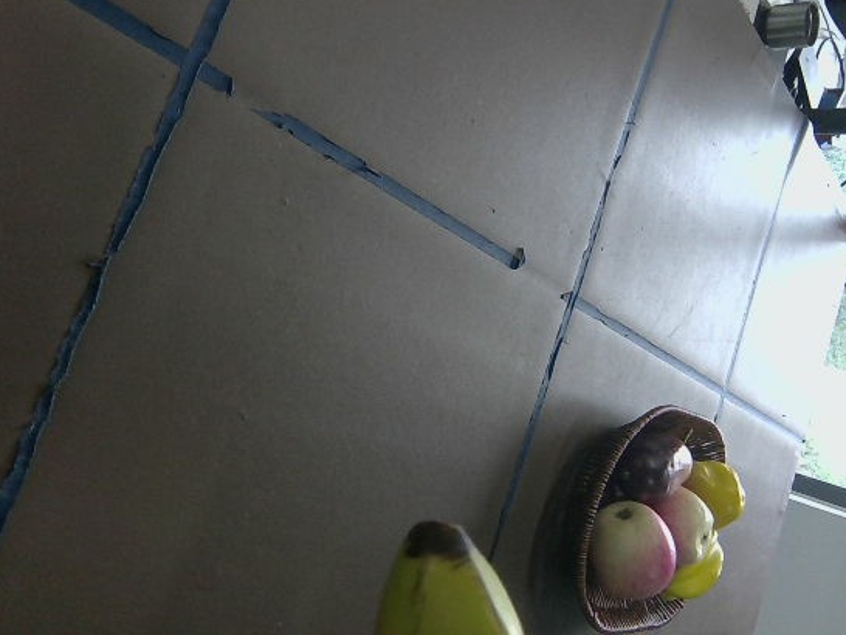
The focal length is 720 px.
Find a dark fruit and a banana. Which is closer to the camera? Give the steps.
Dark fruit: at (654, 468), depth ≈ 68.2 cm
Banana: at (443, 589), depth ≈ 14.1 cm
Compare the depths: 14.1 < 68.2
Closer to the camera: banana
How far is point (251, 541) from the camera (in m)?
0.429
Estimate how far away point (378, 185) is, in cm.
46.1
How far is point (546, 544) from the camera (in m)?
0.662
